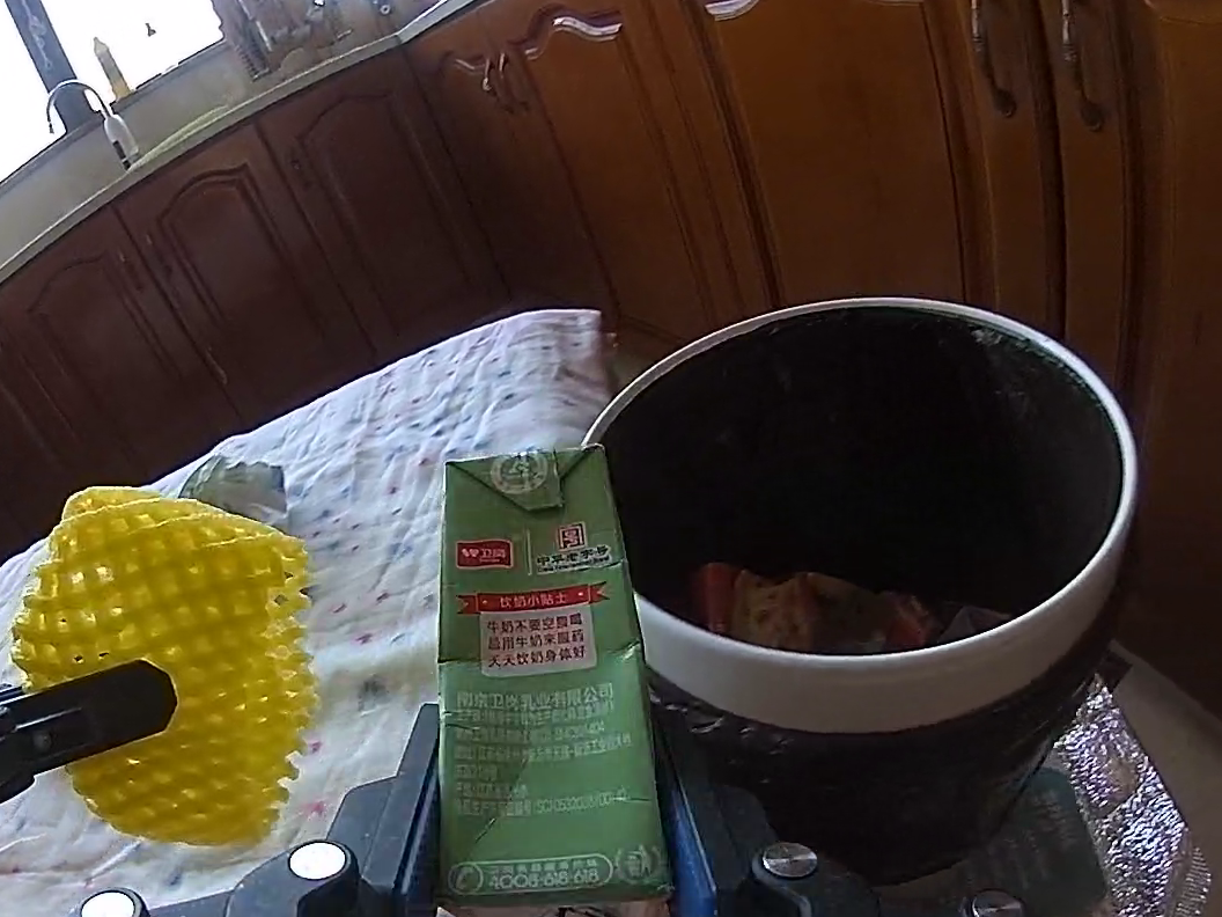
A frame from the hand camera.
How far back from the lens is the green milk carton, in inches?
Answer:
4.1 in
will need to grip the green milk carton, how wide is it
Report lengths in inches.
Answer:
1.2 in
